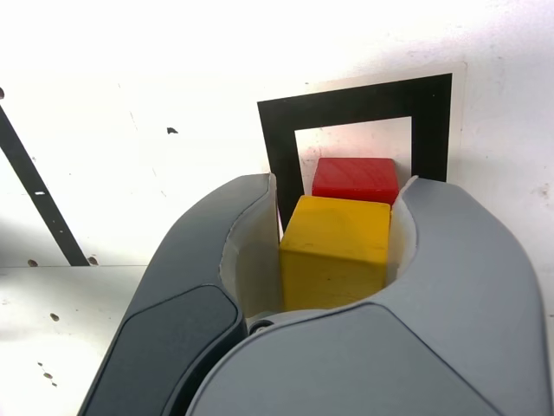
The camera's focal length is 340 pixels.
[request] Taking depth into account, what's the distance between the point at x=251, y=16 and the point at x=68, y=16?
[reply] 103 mm
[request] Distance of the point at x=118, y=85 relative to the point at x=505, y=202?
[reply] 229 mm
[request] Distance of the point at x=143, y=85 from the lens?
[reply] 193 mm
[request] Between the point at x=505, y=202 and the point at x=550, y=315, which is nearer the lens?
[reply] the point at x=505, y=202
